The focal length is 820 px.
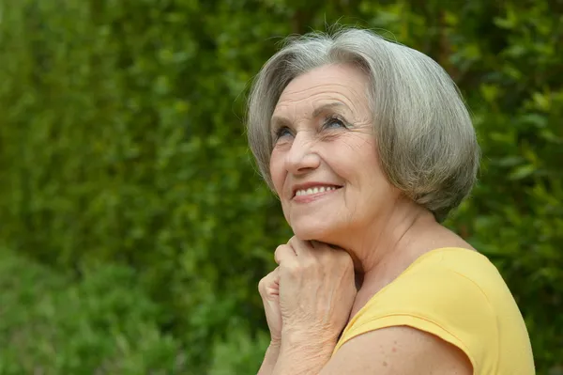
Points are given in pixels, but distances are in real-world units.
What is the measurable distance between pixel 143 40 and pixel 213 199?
1.63 metres

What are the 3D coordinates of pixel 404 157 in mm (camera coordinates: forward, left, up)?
(2182, -326, 79)

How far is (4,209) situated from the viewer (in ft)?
29.8

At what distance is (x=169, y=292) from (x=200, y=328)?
890 millimetres

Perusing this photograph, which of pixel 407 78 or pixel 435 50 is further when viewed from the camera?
pixel 435 50

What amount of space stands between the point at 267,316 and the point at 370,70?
2.63ft

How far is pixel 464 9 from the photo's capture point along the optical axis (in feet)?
11.4

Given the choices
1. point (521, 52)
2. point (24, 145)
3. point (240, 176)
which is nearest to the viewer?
point (521, 52)

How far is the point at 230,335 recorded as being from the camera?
187 inches

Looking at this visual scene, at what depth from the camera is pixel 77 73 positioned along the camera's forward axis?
746 cm

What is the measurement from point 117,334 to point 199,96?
161cm

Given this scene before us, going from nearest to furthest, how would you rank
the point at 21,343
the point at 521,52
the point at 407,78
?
1. the point at 407,78
2. the point at 521,52
3. the point at 21,343

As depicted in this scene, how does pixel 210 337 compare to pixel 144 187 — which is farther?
pixel 144 187

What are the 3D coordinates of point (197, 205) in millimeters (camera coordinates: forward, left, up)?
(5285, 538, -114)

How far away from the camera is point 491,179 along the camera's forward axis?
11.4ft

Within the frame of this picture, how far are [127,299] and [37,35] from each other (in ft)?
12.7

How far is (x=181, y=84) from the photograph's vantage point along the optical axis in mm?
5465

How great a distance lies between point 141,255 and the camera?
6.38 meters

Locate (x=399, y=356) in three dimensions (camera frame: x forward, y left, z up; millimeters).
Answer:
(1890, -270, -387)

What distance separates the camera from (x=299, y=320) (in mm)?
2299

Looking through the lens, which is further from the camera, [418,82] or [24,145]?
[24,145]

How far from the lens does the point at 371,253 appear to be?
2.31 metres

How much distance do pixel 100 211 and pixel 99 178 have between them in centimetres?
30
